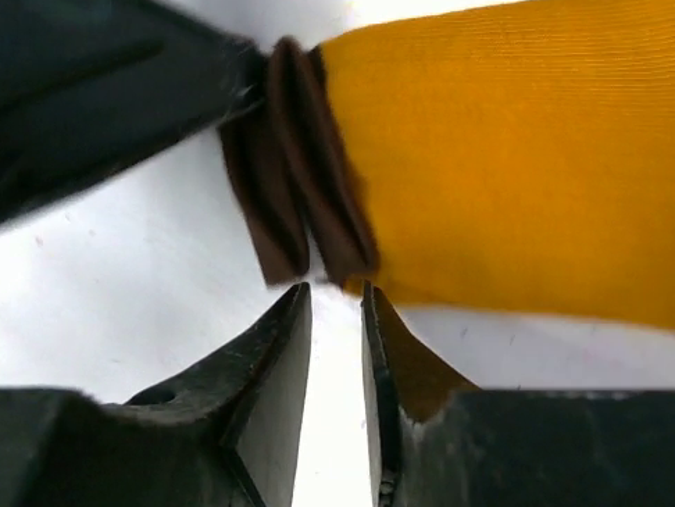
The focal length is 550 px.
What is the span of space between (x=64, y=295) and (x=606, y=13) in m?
0.231

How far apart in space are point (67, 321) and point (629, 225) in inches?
8.92

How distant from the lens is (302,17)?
0.159 meters

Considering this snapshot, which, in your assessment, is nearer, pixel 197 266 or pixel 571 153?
pixel 571 153

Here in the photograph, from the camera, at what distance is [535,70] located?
0.423 ft

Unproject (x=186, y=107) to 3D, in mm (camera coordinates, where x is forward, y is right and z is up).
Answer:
(141, -39, 38)

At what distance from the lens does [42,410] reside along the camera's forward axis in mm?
35

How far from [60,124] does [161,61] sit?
29 millimetres

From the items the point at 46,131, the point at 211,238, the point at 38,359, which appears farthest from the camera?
the point at 38,359

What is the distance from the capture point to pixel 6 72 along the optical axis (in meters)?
0.116

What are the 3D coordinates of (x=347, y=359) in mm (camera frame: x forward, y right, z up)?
(179, 4, -34)

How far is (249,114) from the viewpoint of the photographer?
0.557ft

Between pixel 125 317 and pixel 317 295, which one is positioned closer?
pixel 317 295

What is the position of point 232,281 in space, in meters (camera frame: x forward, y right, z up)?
(0.195, -0.037, -0.010)

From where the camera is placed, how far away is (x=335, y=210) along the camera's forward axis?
0.166 meters

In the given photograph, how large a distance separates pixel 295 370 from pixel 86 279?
14.4 centimetres

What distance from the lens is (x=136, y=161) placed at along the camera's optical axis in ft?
0.445

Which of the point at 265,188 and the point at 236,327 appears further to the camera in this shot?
the point at 236,327

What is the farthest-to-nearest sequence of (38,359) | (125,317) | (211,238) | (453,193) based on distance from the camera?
(38,359) → (125,317) → (211,238) → (453,193)

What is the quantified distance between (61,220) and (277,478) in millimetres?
177

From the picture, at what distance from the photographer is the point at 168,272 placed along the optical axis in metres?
0.209

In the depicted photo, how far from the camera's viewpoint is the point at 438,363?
0.093 m
